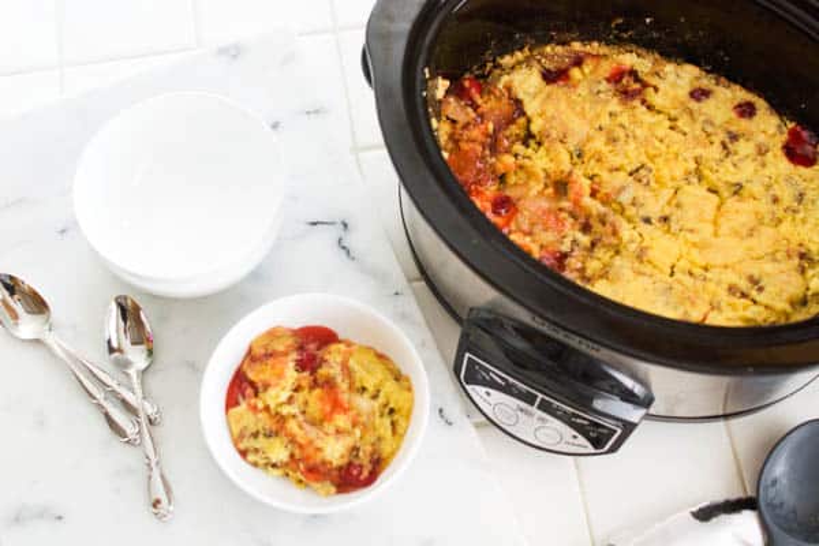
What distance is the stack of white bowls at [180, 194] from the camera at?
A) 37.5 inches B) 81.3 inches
A) 37.5 inches

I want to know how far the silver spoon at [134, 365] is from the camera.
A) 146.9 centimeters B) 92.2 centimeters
B) 92.2 centimeters

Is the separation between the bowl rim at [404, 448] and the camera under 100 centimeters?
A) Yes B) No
A) Yes

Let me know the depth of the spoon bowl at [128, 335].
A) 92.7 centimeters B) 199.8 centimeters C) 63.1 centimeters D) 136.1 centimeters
A) 92.7 centimeters

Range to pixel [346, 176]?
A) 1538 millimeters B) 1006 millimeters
B) 1006 millimeters

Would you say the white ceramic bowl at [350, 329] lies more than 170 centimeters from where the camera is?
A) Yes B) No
B) No

